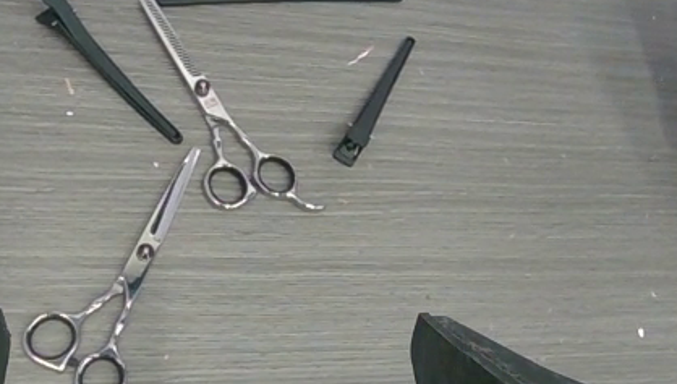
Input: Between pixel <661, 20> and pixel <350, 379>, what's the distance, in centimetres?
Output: The distance is about 39.3 cm.
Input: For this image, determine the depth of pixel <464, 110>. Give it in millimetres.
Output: Looks like 476 mm.
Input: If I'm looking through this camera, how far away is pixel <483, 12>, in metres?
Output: Roughly 0.522 m.
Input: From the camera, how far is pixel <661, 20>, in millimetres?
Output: It's roughly 586 mm from the lens.
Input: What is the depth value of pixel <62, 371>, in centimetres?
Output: It's about 31.4 cm away.
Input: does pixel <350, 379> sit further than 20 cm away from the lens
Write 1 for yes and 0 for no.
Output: 1
